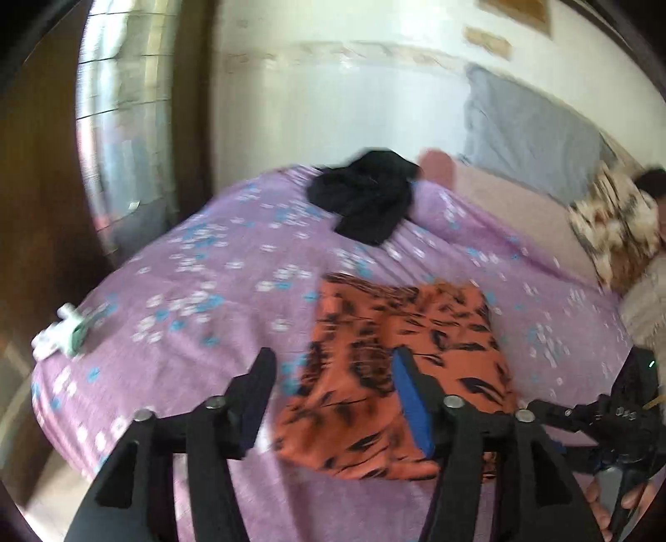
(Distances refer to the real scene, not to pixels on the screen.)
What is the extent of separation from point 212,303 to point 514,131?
91.1 centimetres

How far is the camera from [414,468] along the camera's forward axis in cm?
15.4

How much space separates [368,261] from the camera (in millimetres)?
475

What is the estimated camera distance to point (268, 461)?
183 mm

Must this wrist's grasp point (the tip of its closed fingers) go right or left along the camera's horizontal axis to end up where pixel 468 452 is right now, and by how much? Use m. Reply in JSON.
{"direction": "right", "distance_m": 0.036}

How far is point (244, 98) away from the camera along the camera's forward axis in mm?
830

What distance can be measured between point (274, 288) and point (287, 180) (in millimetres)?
485

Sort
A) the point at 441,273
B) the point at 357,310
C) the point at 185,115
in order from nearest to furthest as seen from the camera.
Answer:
the point at 357,310 < the point at 441,273 < the point at 185,115

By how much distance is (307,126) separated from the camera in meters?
0.847

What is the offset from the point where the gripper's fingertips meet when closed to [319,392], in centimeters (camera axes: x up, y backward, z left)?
(-6.0, -8.3, 1.1)

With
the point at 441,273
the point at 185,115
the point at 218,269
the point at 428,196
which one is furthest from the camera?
the point at 185,115

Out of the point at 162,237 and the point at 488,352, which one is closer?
the point at 488,352

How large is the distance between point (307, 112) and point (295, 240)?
649mm

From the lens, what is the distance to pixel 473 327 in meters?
0.270

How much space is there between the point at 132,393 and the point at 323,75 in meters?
1.042

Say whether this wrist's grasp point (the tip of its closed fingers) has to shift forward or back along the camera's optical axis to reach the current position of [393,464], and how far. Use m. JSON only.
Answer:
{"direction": "forward", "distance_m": 0.024}

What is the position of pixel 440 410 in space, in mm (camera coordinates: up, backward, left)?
(-40, -70, -35)

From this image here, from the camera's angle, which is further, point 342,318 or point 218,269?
point 218,269

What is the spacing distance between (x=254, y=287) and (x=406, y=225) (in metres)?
0.393

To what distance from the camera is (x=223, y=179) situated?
3.432 ft

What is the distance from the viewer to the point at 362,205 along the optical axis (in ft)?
1.812

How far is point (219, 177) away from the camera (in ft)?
3.329

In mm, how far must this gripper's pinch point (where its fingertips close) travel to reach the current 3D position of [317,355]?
133

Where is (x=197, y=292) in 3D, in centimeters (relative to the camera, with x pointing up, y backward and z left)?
(-1.0, -35.7, 20.8)

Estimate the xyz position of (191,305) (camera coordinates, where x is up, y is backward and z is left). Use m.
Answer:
(-0.029, -0.331, 0.205)

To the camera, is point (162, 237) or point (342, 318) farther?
point (162, 237)

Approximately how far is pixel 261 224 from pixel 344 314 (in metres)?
0.354
